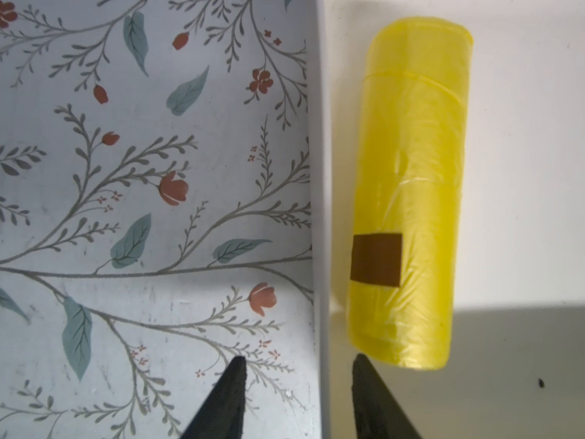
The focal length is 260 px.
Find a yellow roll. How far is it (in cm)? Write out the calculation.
Pixel: (418, 60)
Edges: (395, 364), (421, 17)
Size in pixels = √((421 − 395)² + (364 − 17)²) = 348 px
Physical size ≈ 13.0 cm
Distance = focal length × physical size / size in pixels = 260 × 13.0 / 348 = 9.7 cm
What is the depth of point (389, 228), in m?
0.102
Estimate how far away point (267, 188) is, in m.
0.145
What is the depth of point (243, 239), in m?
0.143
